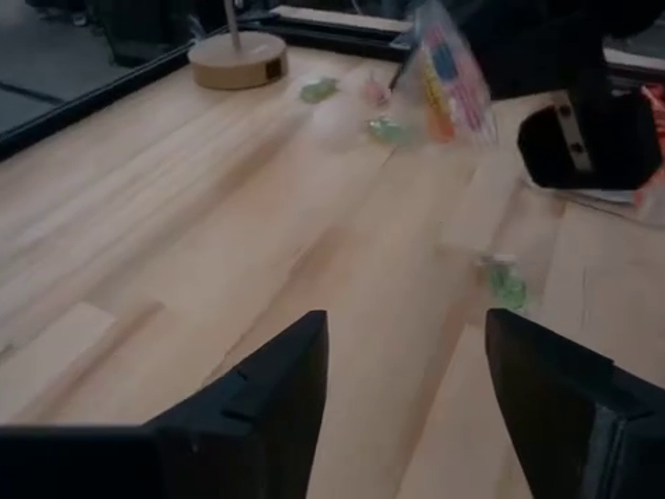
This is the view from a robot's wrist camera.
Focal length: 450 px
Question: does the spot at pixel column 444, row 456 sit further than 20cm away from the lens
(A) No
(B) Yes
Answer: B

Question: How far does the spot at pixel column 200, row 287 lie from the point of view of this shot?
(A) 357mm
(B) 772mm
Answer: A

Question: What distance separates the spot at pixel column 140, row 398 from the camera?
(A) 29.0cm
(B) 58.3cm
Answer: A

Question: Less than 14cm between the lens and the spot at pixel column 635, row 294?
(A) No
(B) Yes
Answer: A

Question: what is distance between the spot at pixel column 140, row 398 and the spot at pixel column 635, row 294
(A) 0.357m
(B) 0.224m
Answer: A

